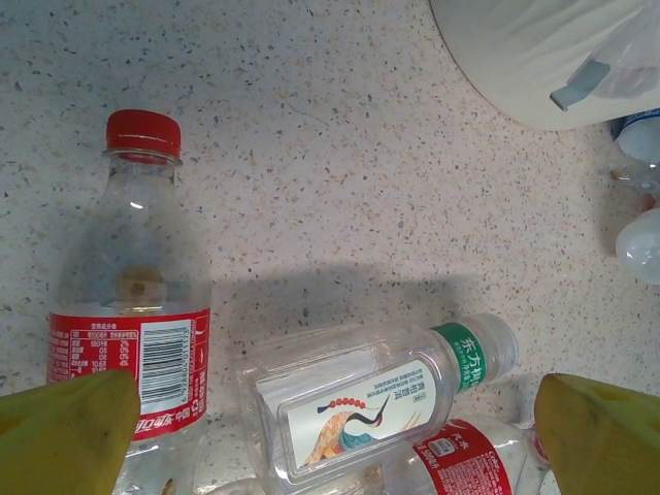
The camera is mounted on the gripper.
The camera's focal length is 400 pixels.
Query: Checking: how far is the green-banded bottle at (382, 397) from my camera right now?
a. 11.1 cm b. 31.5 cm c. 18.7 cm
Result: c. 18.7 cm
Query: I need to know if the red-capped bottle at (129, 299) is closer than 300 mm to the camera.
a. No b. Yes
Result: b. Yes
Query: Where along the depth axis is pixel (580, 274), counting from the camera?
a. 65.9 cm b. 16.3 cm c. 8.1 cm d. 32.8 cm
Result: d. 32.8 cm
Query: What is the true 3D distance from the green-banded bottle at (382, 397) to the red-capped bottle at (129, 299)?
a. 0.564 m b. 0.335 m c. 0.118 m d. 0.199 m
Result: c. 0.118 m
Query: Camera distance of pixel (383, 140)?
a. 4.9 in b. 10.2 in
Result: b. 10.2 in
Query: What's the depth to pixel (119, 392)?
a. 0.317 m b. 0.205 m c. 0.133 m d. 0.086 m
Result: d. 0.086 m
